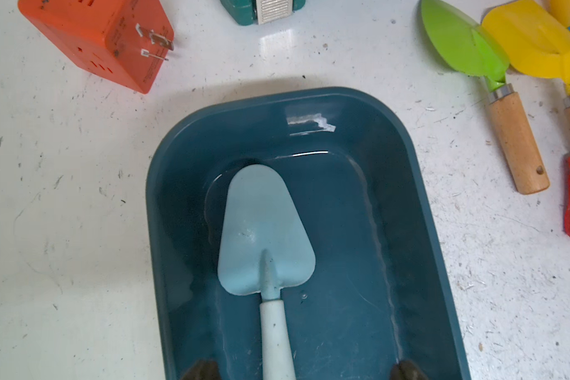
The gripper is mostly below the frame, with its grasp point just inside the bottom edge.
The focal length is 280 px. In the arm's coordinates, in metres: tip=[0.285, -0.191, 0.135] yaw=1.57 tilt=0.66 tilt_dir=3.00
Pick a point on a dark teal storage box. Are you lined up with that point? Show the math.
Dark teal storage box: pixel (238, 4)
Where the gripper would land if lowered straight down: (288, 317)
Offset right in the image ≈ -0.044 m
Offset up in the image ≈ 0.230 m
Image right, in the arm's axes = (cos(yaw), sin(yaw)) = (cos(1.57), sin(1.57)) = (0.001, 1.000)
Image up, in the arm's axes = (-sin(yaw), cos(yaw)) = (-1.000, 0.001)
Move = offset right × image right + offset up × image up = -0.044 × (0.001, 1.000) + 0.230 × (-1.000, 0.001) = (-0.230, -0.044) m
Target = tip + move = (0.285, -0.191) + (-0.230, -0.044) = (0.055, -0.235) m
Length of the move = √((-0.230)² + (-0.044)²) = 0.234 m
Lined up (within 0.02 m)? 0.234 ≥ 0.02, so no
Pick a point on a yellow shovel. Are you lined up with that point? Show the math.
Yellow shovel: pixel (539, 44)
Where the gripper would land if lowered straight down: (288, 317)
Offset right in the image ≈ 0.217 m
Offset up in the image ≈ 0.216 m
Image right, in the arm's axes = (cos(yaw), sin(yaw)) = (cos(1.57), sin(1.57)) = (0.001, 1.000)
Image up, in the arm's axes = (-sin(yaw), cos(yaw)) = (-1.000, 0.001)
Move = offset right × image right + offset up × image up = 0.217 × (0.001, 1.000) + 0.216 × (-1.000, 0.001) = (-0.216, 0.217) m
Target = tip + move = (0.285, -0.191) + (-0.216, 0.217) = (0.069, 0.026) m
Length of the move = √((-0.216)² + 0.217²) = 0.306 m
Lined up (within 0.02 m)? 0.306 ≥ 0.02, so no
